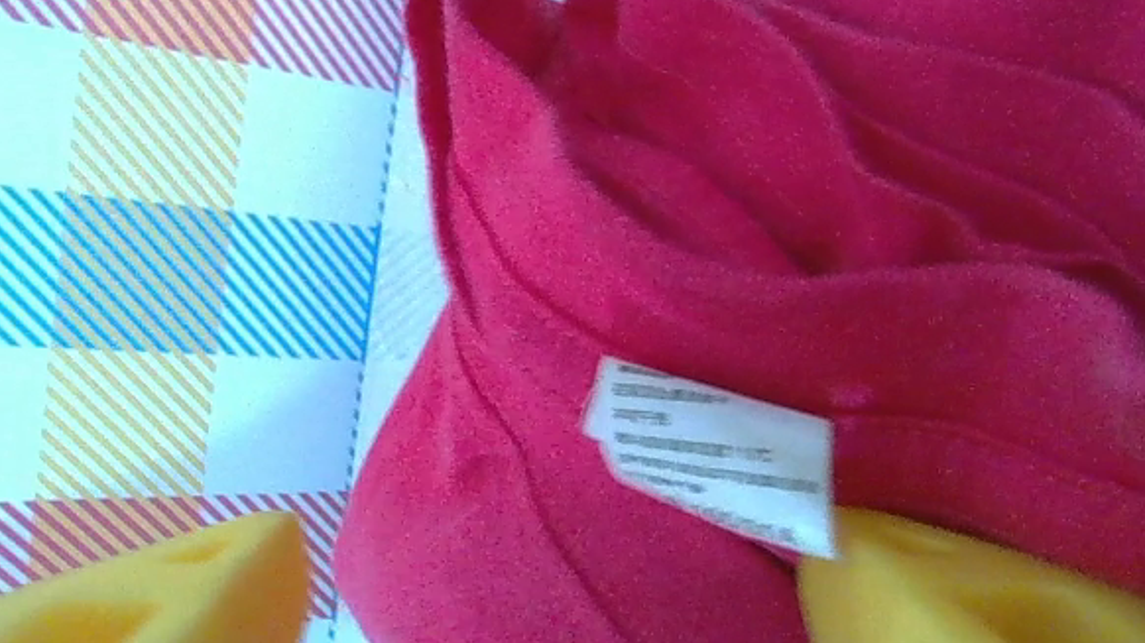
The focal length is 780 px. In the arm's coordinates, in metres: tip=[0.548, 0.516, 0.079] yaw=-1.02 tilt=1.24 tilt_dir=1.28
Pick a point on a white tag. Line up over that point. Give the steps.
White tag: pixel (713, 457)
Where the gripper would land: (593, 546)
Gap right in the image ≈ 0.022 m
Gap up in the image ≈ 0.010 m
Image right, in the arm's axes = (cos(yaw), sin(yaw)) = (cos(-1.02), sin(-1.02)) = (0.523, -0.852)
Image up, in the arm's axes = (-sin(yaw), cos(yaw)) = (0.852, 0.523)
Move = gap right * image right + gap up * image up = 0.022 * (0.523, -0.852) + 0.010 * (0.852, 0.523) = (0.020, -0.014) m
New position = tip + move = (0.548, 0.516) + (0.020, -0.014) = (0.568, 0.502) m
Distance to move = sqrt(0.020^2 + (-0.014)^2) = 0.024 m
Already lined up (within 0.02 m)? 0.024 >= 0.02, so no
